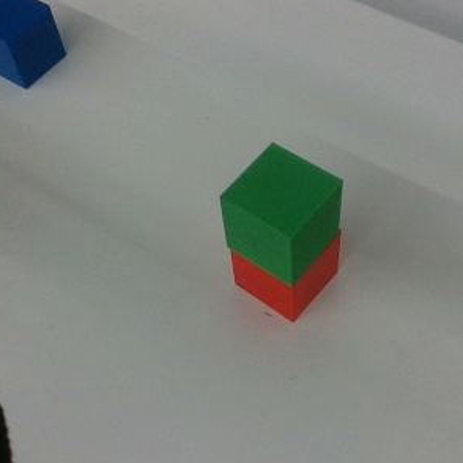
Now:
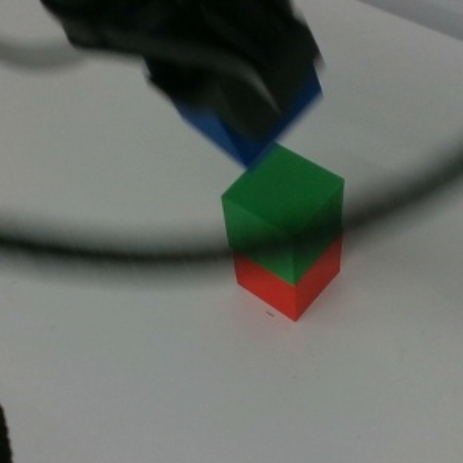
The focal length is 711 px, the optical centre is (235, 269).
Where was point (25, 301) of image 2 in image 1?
[23, 301]
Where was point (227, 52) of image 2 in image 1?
moved
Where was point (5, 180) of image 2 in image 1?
[2, 179]
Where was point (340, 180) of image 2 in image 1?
[339, 181]
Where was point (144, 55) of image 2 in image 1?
moved
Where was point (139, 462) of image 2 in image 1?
[136, 461]
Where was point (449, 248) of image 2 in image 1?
[446, 248]
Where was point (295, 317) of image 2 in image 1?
[292, 317]
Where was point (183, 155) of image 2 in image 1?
[181, 155]
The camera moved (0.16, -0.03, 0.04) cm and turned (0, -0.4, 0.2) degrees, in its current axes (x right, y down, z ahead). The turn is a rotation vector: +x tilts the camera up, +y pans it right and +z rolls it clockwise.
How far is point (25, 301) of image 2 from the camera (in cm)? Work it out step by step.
In image 1: (23, 301)
Lens distortion: small
Corrected for the turn = (23, 301) rotated by (0, 0.4, -0.2) degrees = (29, 302)
Parallax in x = 29 - 25 = 4 px, too small to triangulate
Depth by eye ≈ 47.2 cm
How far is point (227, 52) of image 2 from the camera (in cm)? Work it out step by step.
In image 1: it moved, so can't triangulate
Depth by eye ≈ 23.7 cm
